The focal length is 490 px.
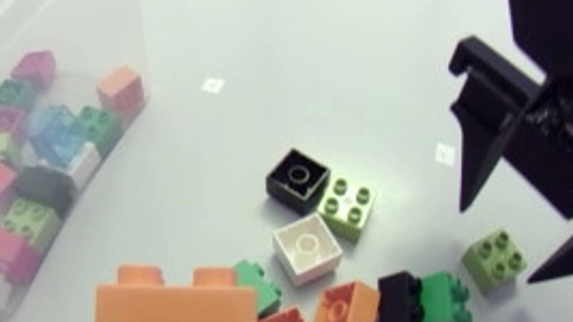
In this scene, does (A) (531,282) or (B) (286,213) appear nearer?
(A) (531,282)

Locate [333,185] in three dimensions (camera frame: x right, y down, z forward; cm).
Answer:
(3.1, 1.6, 31.7)

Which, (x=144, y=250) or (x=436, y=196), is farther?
(x=436, y=196)

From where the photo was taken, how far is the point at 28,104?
236 millimetres

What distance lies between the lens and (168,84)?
40.3 centimetres

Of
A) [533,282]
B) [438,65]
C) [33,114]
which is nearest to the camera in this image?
[33,114]

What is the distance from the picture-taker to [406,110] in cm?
38.9

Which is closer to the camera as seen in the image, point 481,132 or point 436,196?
point 481,132

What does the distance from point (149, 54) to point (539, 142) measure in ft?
1.143

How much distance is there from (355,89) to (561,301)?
0.758 ft

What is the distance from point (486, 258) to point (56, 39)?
0.943 ft

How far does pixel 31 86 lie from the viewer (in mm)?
232

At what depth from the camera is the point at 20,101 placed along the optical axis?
0.744 ft

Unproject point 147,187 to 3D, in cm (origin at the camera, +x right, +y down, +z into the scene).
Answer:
(-9.9, 1.9, 33.7)

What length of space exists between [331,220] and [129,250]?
13.4 cm

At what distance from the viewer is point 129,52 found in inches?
13.15

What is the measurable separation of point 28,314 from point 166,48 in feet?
0.876

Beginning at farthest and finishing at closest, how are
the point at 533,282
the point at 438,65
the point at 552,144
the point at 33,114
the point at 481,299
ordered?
the point at 438,65 → the point at 481,299 → the point at 533,282 → the point at 33,114 → the point at 552,144

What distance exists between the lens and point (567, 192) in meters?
0.176

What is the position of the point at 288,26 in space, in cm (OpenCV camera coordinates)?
(0.6, -12.7, 45.3)

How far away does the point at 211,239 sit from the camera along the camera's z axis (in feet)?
1.029

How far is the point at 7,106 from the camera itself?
0.712ft

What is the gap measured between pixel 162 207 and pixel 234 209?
0.051m
